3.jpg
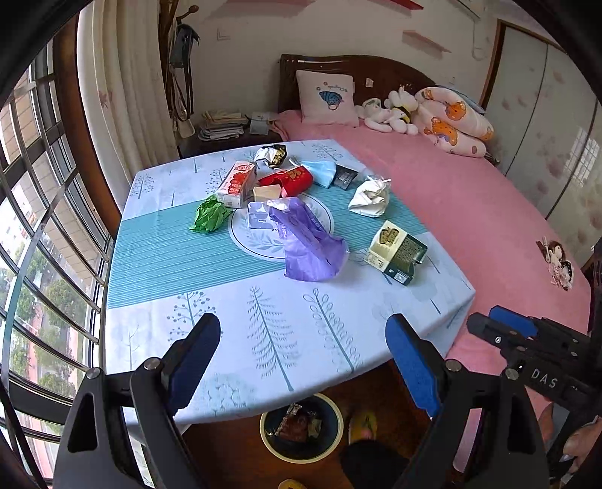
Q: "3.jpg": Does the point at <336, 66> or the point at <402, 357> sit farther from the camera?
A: The point at <336, 66>
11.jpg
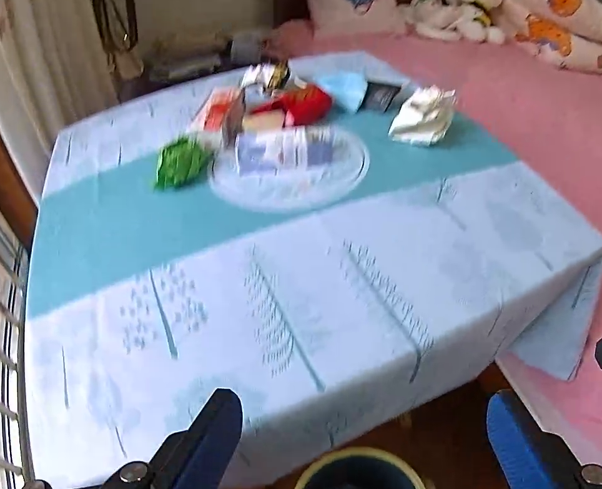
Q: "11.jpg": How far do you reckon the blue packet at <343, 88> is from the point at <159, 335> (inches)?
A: Roughly 17.7 in
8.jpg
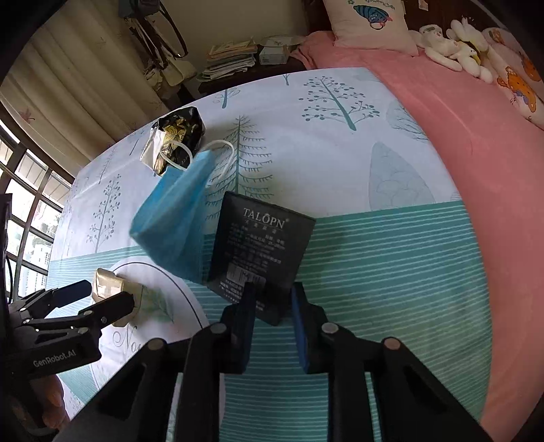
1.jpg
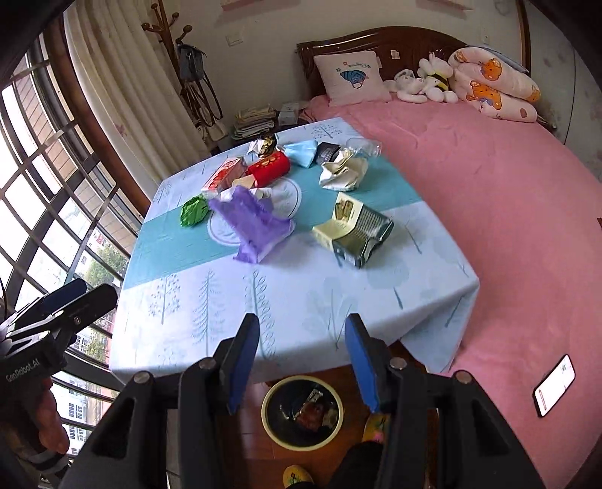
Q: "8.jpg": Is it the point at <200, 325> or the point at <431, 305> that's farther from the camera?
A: The point at <200, 325>
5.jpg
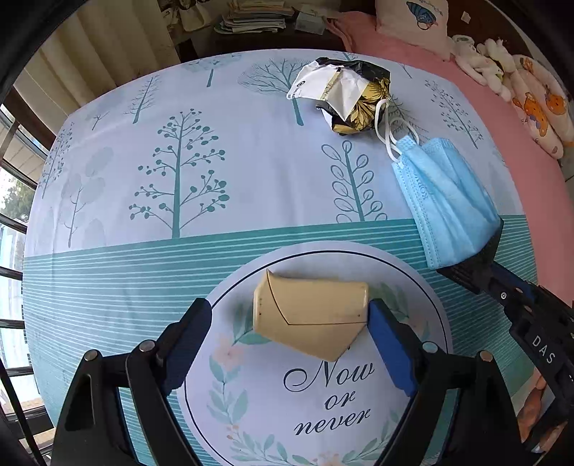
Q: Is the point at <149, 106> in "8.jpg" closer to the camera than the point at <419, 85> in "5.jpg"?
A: No
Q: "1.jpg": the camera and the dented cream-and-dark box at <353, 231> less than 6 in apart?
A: No
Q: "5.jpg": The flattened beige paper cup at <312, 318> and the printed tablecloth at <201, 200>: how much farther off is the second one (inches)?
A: Roughly 1.5 in
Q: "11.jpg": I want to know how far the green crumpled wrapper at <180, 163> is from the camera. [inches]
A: Roughly 17.3 in
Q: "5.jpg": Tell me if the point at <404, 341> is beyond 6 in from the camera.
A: No
